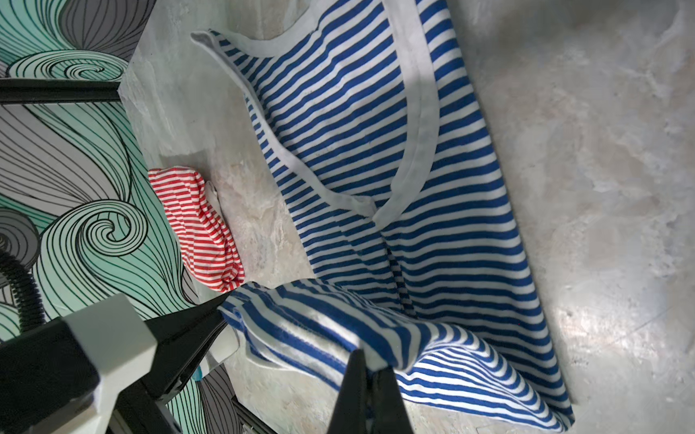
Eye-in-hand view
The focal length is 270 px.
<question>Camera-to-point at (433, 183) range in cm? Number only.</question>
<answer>17.2</answer>
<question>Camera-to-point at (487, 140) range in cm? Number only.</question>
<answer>14.4</answer>
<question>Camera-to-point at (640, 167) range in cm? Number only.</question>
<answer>11.1</answer>
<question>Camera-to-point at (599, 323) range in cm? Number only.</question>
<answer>14.1</answer>
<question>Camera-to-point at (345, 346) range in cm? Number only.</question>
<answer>10.0</answer>
